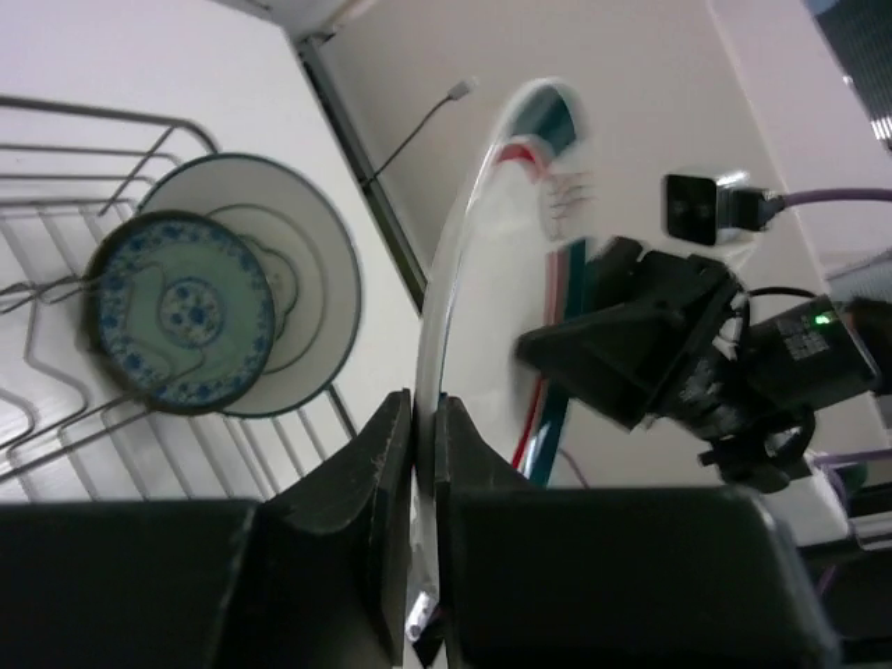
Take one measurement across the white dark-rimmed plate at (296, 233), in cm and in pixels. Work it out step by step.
True size ≈ 19.0 cm
Edge pixels: (215, 154), (316, 393)
Apparent size = √((316 − 215)² + (393 − 154)²) = 259 px
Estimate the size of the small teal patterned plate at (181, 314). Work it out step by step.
True size ≈ 14.8 cm
Edge pixels: (127, 224), (236, 398)
Apparent size = √((236 − 127)² + (398 − 224)²) = 205 px
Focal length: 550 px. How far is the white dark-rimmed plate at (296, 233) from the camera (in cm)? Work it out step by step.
Depth = focal length × true size ÷ apparent size = 550 × 19.0 ÷ 259 = 40.3 cm
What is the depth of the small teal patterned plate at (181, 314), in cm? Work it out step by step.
Depth = focal length × true size ÷ apparent size = 550 × 14.8 ÷ 205 = 39.7 cm
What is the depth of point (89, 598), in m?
0.030
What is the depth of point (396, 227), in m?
1.046
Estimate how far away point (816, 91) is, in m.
1.440
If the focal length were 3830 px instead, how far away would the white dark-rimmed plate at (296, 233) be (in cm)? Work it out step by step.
Depth = focal length × true size ÷ apparent size = 3830 × 19.0 ÷ 259 = 281.0 cm
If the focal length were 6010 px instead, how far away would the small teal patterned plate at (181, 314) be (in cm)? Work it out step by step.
Depth = focal length × true size ÷ apparent size = 6010 × 14.8 ÷ 205 = 433.9 cm
